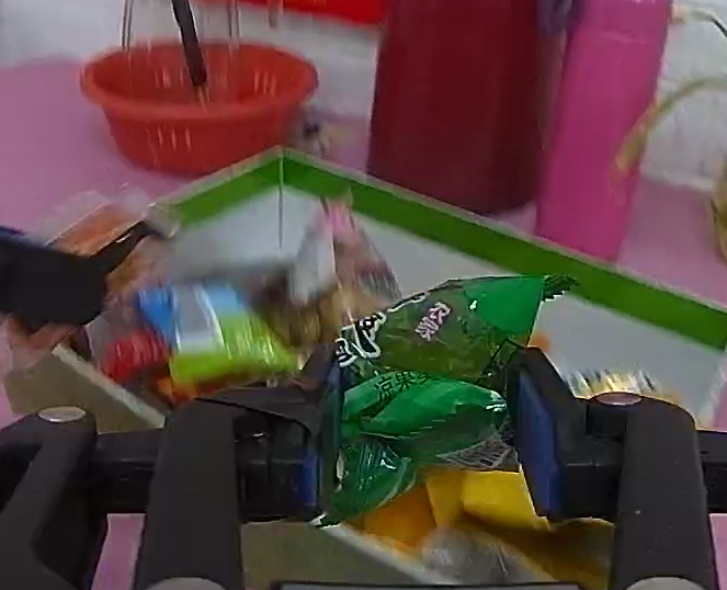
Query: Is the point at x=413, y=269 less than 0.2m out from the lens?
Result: no
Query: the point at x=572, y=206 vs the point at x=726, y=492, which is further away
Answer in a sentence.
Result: Of the point at x=572, y=206 and the point at x=726, y=492, the camera is farther from the point at x=572, y=206.
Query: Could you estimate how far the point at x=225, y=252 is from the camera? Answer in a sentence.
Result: In camera coordinates, the point at x=225, y=252 has a depth of 0.459m.
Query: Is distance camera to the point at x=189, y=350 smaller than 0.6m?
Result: yes
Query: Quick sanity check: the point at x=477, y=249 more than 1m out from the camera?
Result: no
